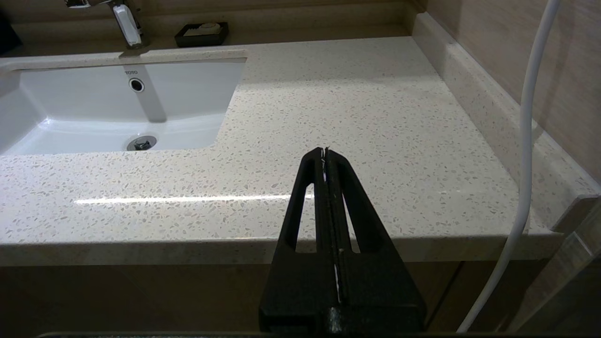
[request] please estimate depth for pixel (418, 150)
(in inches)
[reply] 12.5 in.
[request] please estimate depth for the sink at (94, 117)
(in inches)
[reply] 25.7 in.
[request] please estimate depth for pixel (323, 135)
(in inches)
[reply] 13.7 in.
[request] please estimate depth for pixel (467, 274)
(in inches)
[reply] 11.3 in.
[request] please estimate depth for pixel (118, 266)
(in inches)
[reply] 11.6 in.
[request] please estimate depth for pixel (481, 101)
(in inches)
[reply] 13.0 in.
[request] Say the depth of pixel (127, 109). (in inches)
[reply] 25.3 in.
